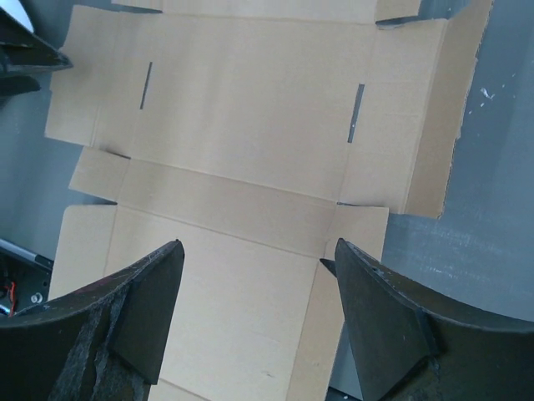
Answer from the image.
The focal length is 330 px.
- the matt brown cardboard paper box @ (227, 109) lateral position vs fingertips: left: 4.0 centimeters
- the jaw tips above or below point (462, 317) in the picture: above
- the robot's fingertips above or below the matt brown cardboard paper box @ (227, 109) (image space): below
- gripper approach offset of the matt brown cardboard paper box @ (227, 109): 23.7 centimeters
